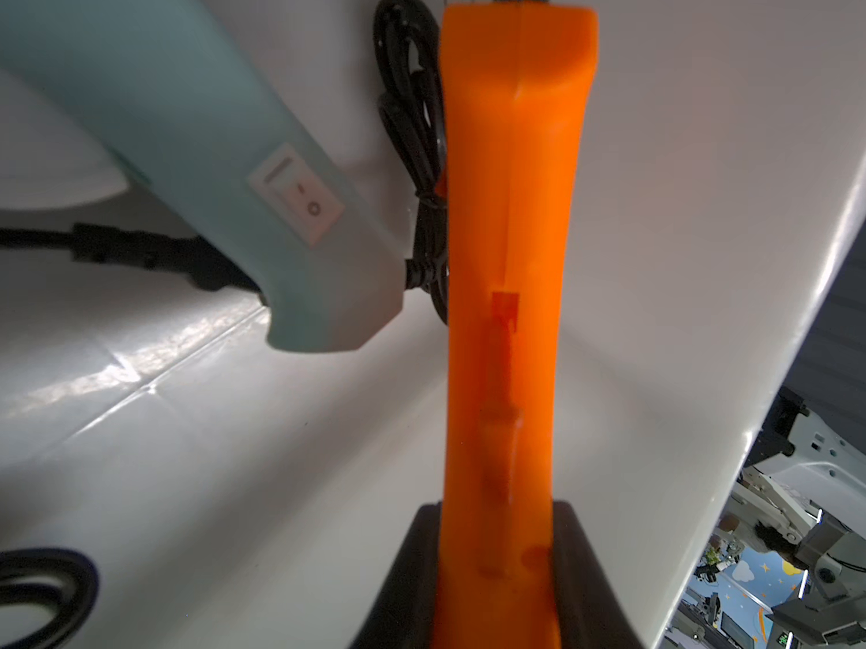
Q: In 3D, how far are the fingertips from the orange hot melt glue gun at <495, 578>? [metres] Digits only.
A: 0.031
